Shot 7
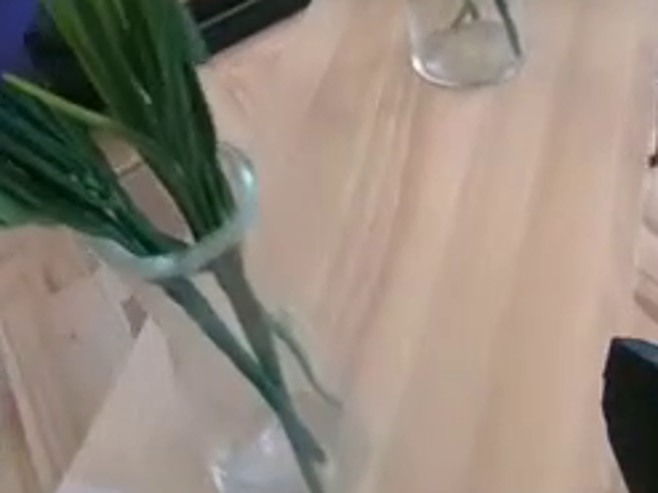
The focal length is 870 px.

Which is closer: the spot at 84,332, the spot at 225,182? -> The spot at 225,182.
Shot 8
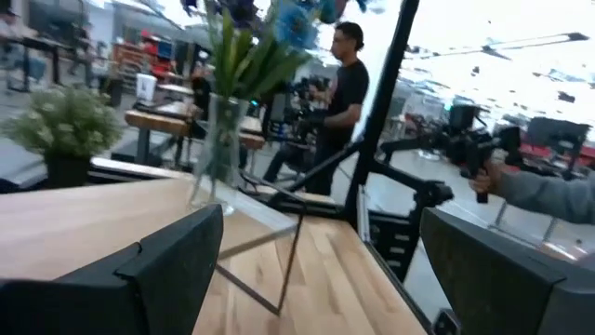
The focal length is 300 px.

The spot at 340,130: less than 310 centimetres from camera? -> Yep.
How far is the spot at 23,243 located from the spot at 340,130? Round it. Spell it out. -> One hundred seventy-eight centimetres.
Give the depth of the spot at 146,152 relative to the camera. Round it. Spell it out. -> One hundred ninety centimetres.
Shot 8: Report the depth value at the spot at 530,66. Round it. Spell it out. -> Three hundred sixty-eight centimetres.
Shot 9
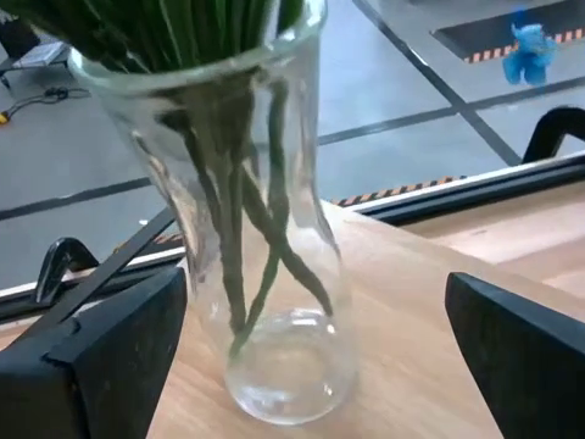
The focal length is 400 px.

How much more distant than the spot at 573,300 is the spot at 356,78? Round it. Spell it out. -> Two hundred twelve centimetres.
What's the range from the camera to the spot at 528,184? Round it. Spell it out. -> Forty-one centimetres.
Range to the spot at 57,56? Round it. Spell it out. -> Two hundred seventy-four centimetres.
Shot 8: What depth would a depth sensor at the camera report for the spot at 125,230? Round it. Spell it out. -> Thirty centimetres.
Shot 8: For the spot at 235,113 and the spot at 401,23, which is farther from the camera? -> The spot at 401,23.
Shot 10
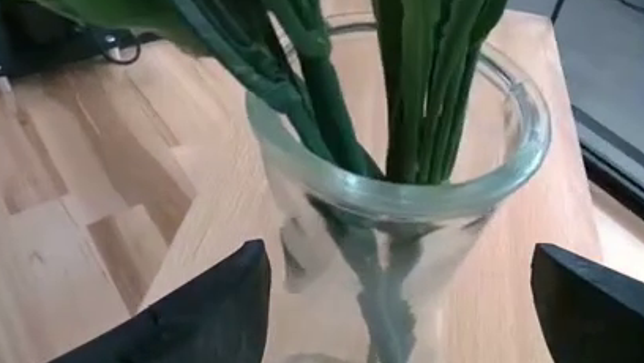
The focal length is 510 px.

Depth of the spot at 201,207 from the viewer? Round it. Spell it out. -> Twenty-four centimetres.
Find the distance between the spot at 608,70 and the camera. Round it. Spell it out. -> Two hundred fifteen centimetres.
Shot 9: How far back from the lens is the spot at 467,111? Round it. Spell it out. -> One hundred ninety-five centimetres.
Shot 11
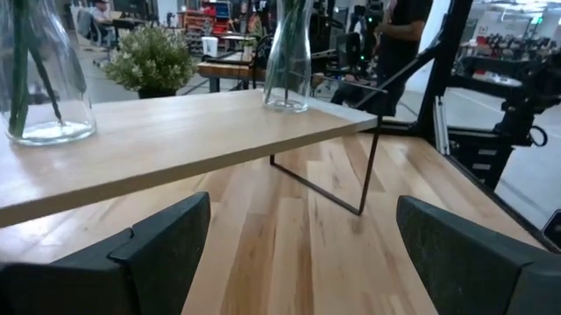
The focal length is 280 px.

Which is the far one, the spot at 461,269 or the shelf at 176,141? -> The shelf at 176,141.
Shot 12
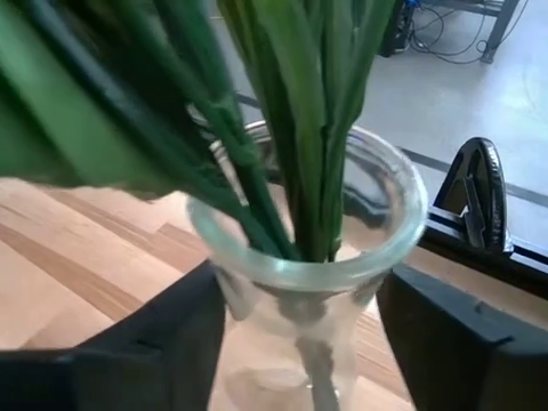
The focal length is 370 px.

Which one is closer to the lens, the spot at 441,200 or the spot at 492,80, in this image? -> The spot at 441,200.
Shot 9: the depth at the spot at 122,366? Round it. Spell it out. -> Seven centimetres.
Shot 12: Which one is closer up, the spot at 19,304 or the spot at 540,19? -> The spot at 19,304.
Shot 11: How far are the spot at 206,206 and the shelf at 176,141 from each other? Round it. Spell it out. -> Fifteen centimetres.
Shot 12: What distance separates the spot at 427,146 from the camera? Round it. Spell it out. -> One hundred seventy-three centimetres.
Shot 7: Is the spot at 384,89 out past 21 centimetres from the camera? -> Yep.
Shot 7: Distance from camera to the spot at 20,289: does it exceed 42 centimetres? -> Yep.
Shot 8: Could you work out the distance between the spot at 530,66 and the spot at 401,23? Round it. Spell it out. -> Four hundred seven centimetres.
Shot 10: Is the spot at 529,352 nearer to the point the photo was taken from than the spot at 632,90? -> Yep.
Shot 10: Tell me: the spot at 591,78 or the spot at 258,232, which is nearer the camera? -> The spot at 258,232.
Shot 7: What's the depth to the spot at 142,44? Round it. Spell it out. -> Nineteen centimetres.
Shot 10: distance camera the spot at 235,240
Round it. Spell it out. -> Twenty-three centimetres.
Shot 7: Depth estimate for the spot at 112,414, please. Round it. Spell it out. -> Thirty-five centimetres.
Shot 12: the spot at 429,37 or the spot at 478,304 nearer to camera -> The spot at 478,304.
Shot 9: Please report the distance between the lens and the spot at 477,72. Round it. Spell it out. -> Two hundred eighteen centimetres.
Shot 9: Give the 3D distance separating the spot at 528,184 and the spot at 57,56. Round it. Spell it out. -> Three hundred twenty-one centimetres.
